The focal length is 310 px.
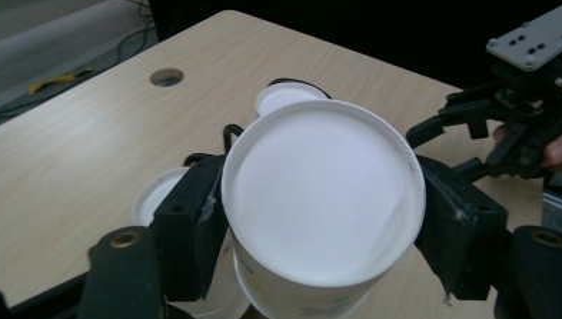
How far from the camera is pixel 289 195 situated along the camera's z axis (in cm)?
8.5

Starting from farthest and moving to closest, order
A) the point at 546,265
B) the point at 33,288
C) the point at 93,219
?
1. the point at 93,219
2. the point at 33,288
3. the point at 546,265

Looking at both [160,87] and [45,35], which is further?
[45,35]

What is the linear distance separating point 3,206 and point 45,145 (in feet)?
0.28

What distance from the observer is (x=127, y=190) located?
332 mm

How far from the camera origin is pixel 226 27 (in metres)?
0.58

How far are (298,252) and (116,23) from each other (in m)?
2.14

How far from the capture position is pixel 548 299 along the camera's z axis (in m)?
0.05

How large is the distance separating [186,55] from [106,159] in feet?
0.78

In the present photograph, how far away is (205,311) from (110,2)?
90.02 inches

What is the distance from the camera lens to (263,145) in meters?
0.09

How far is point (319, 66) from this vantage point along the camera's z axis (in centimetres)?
51.1

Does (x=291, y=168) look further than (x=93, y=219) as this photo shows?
No

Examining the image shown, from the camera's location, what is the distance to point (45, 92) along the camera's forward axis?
1381 mm

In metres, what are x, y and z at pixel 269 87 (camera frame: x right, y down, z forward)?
(-0.008, -0.054, 0.233)

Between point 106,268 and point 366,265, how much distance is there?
2.25 inches

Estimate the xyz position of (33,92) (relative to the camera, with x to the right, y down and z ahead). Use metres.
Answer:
(-1.090, -0.297, 1.375)

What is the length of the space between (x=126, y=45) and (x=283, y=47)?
152.9 cm

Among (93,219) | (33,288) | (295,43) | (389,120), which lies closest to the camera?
(33,288)

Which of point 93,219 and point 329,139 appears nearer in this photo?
point 329,139

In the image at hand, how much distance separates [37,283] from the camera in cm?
26.6

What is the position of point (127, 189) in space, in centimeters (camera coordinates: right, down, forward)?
(-16.3, 3.2, 33.3)

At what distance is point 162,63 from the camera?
1.620ft
